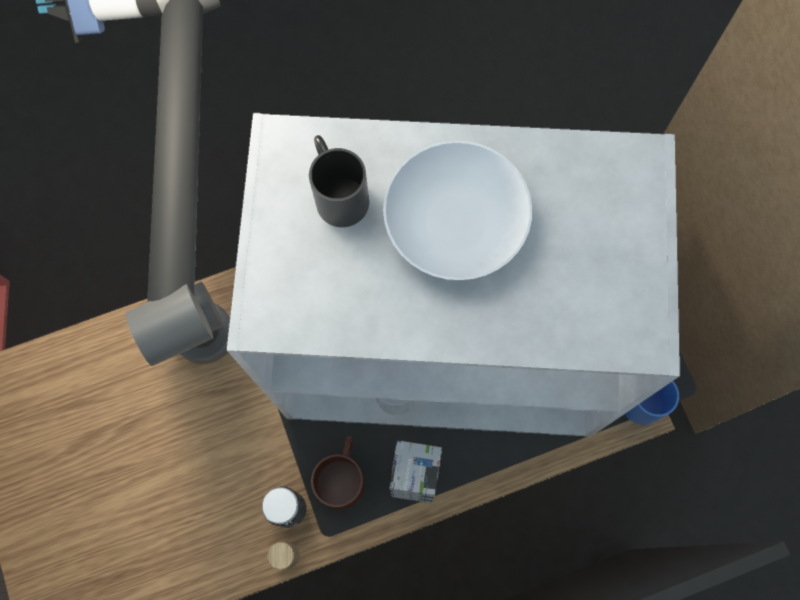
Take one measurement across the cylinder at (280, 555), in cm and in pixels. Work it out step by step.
True span ≈ 4.9 cm
Opposite edges: (268, 555), (299, 555)
Apparent span = 299 − 268 = 31 px
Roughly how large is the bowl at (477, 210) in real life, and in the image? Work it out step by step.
True span ≈ 17.3 cm
Opposite edges: (383, 210), (531, 210)
Apparent span = 531 − 383 = 148 px
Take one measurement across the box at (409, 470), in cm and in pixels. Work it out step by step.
True span ≈ 6.6 cm
Opposite edges: (393, 468), (437, 475)
Apparent span = √((437 − 393)² + (475 − 468)²) = 45 px
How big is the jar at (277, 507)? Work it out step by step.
True span ≈ 7.4 cm
Opposite edges: (262, 507), (306, 507)
Apparent span = 306 − 262 = 44 px
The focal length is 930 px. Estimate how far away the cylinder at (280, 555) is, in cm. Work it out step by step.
Distance from the camera = focal length × true span ÷ apparent span = 930 × 4.9 ÷ 31 = 147.0 cm
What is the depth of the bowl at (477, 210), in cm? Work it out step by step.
Distance from the camera = focal length × true span ÷ apparent span = 930 × 17.3 ÷ 148 = 108.7 cm
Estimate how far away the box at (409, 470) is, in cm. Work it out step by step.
Distance from the camera = focal length × true span ÷ apparent span = 930 × 6.6 ÷ 45 = 136.4 cm
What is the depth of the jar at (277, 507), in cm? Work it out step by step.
Distance from the camera = focal length × true span ÷ apparent span = 930 × 7.4 ÷ 44 = 156.4 cm
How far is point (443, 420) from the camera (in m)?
1.603
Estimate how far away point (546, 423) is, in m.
1.600
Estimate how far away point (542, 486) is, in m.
2.330
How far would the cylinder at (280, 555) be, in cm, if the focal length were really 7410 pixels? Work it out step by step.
Distance from the camera = focal length × true span ÷ apparent span = 7410 × 4.9 ÷ 31 = 1171.3 cm
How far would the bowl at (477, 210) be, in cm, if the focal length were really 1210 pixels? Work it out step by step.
Distance from the camera = focal length × true span ÷ apparent span = 1210 × 17.3 ÷ 148 = 141.4 cm
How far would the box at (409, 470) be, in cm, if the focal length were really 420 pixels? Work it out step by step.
Distance from the camera = focal length × true span ÷ apparent span = 420 × 6.6 ÷ 45 = 61.6 cm
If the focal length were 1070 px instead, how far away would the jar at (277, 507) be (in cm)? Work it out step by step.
Distance from the camera = focal length × true span ÷ apparent span = 1070 × 7.4 ÷ 44 = 180.0 cm
